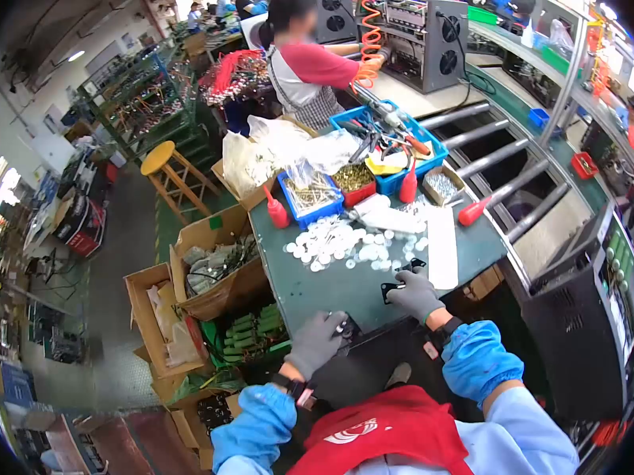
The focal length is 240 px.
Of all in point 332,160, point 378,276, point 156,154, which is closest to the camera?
point 378,276

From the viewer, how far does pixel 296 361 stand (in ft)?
1.314

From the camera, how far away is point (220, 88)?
1.255 meters

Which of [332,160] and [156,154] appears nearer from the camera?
[332,160]

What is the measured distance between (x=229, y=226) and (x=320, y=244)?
0.602 m

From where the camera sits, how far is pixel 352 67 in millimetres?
845

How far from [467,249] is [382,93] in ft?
3.053

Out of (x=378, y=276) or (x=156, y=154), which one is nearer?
(x=378, y=276)

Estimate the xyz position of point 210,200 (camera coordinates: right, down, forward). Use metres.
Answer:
(-0.846, -0.293, 1.783)

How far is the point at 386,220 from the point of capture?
2.222 feet

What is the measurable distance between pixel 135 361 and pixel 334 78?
2.175 metres

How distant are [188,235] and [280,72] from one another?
81.8 cm

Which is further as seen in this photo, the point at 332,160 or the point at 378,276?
the point at 332,160

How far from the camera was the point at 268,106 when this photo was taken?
160.9 cm

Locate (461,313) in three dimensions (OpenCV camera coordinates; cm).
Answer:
(72.6, 38.5, 102.2)

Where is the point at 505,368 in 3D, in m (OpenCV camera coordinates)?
(0.288, 0.202, 0.247)

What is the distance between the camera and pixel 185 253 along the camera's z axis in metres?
0.998

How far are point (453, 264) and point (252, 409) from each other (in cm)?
60.2

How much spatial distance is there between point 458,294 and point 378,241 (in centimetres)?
61.2

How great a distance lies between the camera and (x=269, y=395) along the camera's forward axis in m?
0.340

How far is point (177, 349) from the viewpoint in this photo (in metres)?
0.848

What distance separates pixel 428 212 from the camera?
0.690 meters

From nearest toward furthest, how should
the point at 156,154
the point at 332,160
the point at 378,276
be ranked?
the point at 378,276 < the point at 332,160 < the point at 156,154
